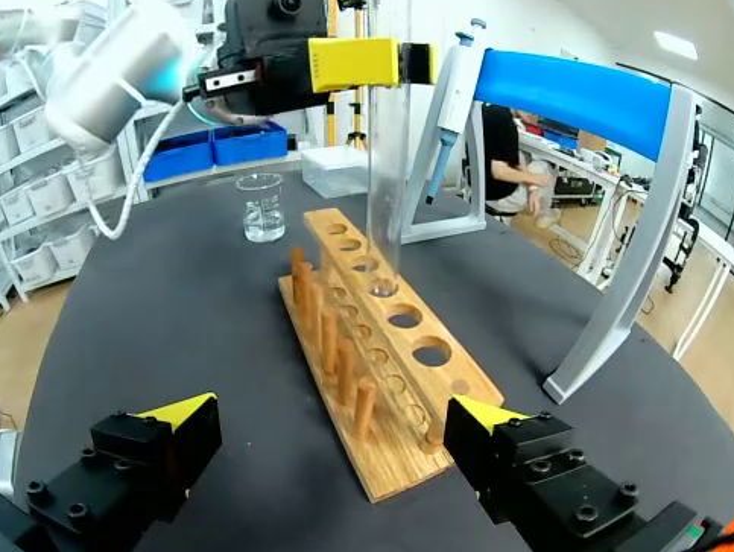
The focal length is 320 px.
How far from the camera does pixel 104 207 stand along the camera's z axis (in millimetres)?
1561

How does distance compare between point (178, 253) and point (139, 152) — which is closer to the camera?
point (178, 253)

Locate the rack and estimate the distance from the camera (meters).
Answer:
(411, 373), 0.154 meters

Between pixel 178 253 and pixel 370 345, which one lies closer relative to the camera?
pixel 370 345

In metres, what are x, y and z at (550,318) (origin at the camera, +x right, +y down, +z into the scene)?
(0.209, 0.046, 0.318)

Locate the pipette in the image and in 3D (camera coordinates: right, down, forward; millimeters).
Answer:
(456, 84), at (99, -201, 286)

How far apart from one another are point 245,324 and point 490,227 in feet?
1.317

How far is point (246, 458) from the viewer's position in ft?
0.599

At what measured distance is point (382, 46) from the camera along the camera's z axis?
105mm

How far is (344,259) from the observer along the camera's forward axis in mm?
238

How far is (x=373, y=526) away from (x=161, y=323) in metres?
0.278

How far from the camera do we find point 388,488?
16.2cm

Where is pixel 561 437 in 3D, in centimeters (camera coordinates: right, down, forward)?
(5.3, 4.2, 6.6)

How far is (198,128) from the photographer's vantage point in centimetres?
184.9

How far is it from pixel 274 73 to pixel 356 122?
6.400 ft

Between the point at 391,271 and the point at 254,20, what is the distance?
191 millimetres

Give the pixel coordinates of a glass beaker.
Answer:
[260,206]

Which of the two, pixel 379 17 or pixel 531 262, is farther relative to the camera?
pixel 531 262

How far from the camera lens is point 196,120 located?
1.817m

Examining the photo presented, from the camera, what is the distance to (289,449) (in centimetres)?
19.3
